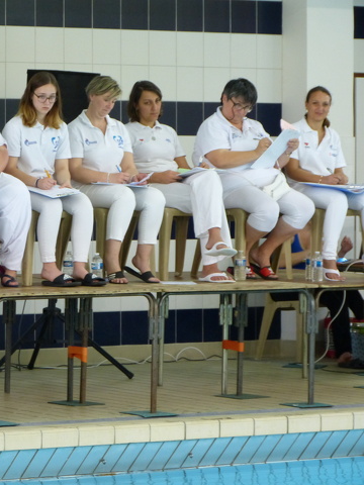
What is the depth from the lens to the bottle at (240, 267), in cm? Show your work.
Opposite edges: (240, 250), (240, 280)
Real size across the line of sight ≈ 19.4 cm
Size in pixels = 280 - 250 = 30 px
Focal length ≈ 3110 px
Distance = focal length × real size / size in pixels = 3110 × 19.4 / 30 = 2011.1 cm
